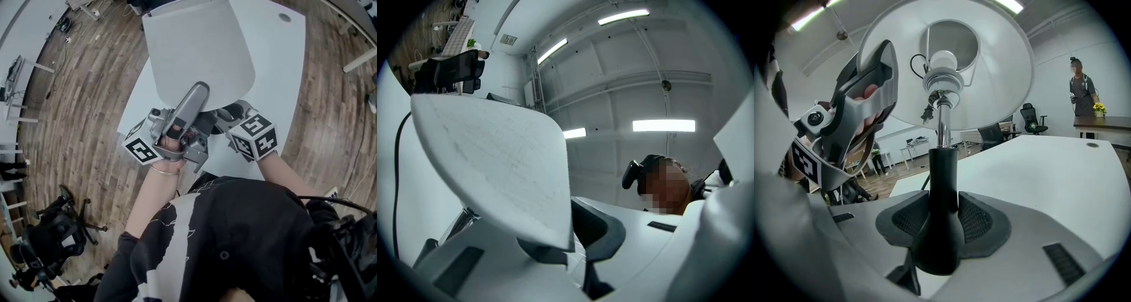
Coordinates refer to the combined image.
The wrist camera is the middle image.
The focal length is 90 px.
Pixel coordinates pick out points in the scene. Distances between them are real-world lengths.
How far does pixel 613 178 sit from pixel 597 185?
735mm

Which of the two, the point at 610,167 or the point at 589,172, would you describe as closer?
the point at 610,167

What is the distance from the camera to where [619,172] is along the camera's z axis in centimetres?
257.4

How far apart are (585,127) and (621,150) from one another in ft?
4.369

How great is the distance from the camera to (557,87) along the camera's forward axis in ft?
8.989

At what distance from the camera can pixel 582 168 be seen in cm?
339.1

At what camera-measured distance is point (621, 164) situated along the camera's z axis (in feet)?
8.130

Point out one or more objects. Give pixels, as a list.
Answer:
- shade (495, 172)

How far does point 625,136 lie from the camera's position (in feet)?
7.114

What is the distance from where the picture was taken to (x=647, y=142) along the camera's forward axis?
1868 mm

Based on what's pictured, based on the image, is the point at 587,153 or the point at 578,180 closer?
the point at 587,153

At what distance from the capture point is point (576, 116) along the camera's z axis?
2860 millimetres

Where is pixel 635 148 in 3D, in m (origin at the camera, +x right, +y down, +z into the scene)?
(1.908, -0.094, 2.112)

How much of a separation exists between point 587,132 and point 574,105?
100.6 centimetres

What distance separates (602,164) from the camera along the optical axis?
9.405ft

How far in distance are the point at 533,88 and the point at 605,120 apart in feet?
8.639

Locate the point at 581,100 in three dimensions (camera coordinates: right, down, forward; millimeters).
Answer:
(460, -1626, 2577)

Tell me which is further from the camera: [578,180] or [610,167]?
[578,180]
